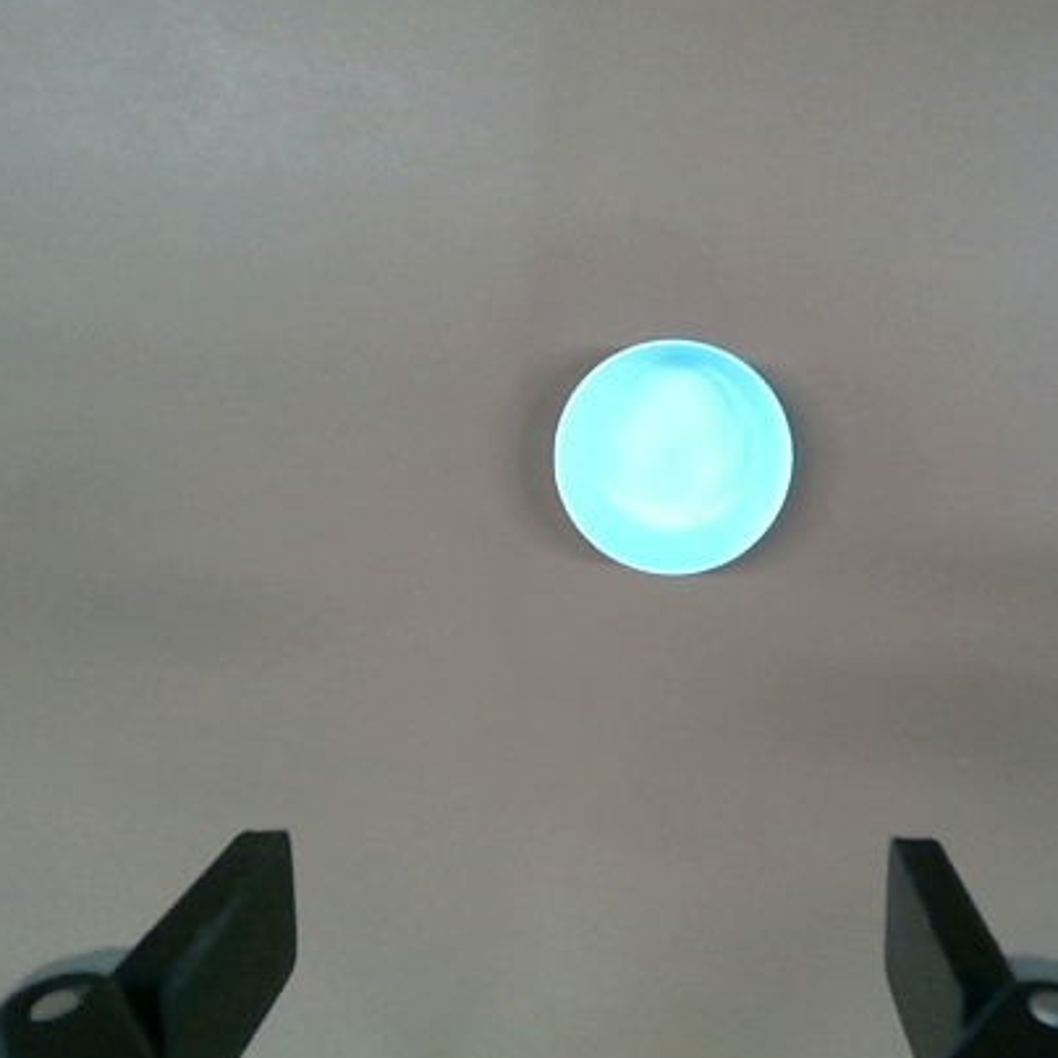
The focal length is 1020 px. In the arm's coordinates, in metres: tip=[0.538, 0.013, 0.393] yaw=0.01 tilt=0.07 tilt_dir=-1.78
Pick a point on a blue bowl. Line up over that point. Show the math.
Blue bowl: pixel (674, 443)
Going straight down, the gripper lands at: (649, 473)
Gap right in the picture ≈ 0.014 m
Gap up in the picture ≈ 0.016 m
Picture right, in the arm's axes = (cos(yaw), sin(yaw)) = (cos(0.01), sin(0.01)) = (1.000, 0.010)
Picture up, in the arm's axes = (-sin(yaw), cos(yaw)) = (-0.010, 1.000)
Move = gap right × picture right + gap up × picture up = 0.014 × (1.000, 0.010) + 0.016 × (-0.010, 1.000) = (0.014, 0.016) m
Goal = tip + move = (0.538, 0.013) + (0.014, 0.016) = (0.552, 0.029) m
Distance to move = √(0.014² + 0.016²) = 0.021 m
Lined up before moving (within 0.02 m)? 0.021 ≥ 0.02, so no
